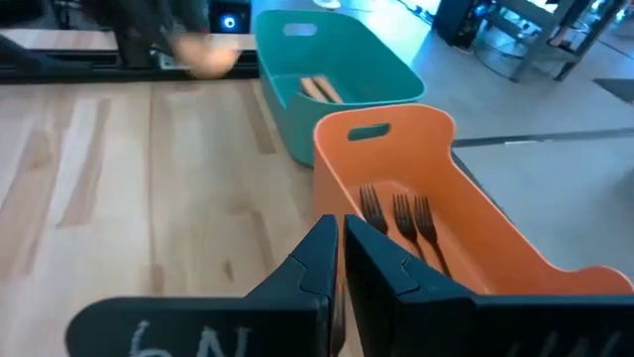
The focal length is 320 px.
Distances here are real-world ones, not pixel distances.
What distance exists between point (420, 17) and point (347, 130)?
13.134 feet

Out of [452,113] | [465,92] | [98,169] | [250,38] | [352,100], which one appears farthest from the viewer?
[465,92]

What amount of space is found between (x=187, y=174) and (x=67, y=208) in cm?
12.9

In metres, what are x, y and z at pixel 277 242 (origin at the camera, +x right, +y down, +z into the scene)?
(-0.041, 0.073, 0.357)

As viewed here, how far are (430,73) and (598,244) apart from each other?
5.599ft

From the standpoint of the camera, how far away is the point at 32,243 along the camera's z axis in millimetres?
311

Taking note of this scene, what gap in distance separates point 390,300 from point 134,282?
12.23 inches

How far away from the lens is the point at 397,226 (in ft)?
1.299

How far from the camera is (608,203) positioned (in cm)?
185.6

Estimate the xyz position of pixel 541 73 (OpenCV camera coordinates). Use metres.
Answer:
(2.206, -0.993, 3.093)

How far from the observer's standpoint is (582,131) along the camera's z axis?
7.933 ft

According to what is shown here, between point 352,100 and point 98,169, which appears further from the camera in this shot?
point 352,100

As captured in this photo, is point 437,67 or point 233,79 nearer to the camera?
point 233,79

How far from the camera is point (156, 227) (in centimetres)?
34.5

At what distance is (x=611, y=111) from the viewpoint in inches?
107.17

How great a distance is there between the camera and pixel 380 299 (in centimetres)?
6.9

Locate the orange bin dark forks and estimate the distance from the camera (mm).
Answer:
[402,220], 401 mm

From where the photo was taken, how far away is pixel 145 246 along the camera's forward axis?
329mm
